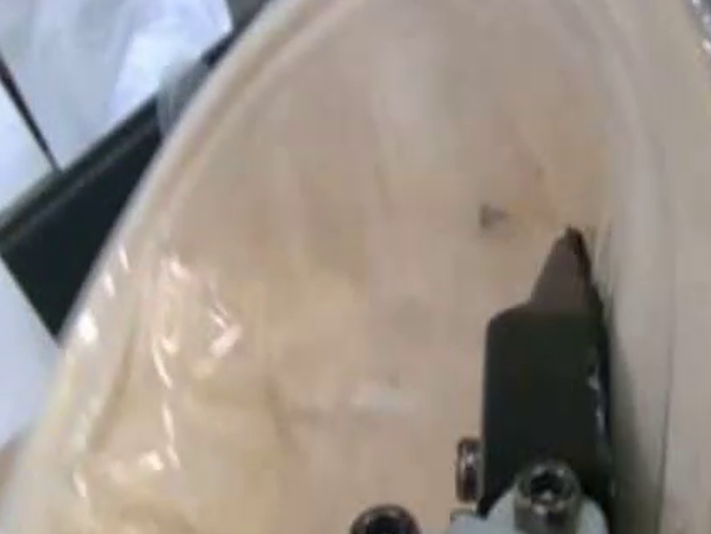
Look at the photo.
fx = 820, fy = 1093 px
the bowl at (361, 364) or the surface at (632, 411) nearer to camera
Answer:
surface at (632, 411)
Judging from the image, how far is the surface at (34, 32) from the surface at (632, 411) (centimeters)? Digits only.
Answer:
44.4
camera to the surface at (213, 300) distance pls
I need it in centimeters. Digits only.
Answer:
21.2
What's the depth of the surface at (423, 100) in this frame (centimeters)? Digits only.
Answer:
17.3
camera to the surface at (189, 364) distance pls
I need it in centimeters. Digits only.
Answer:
21.3
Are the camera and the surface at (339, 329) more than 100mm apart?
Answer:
Yes.
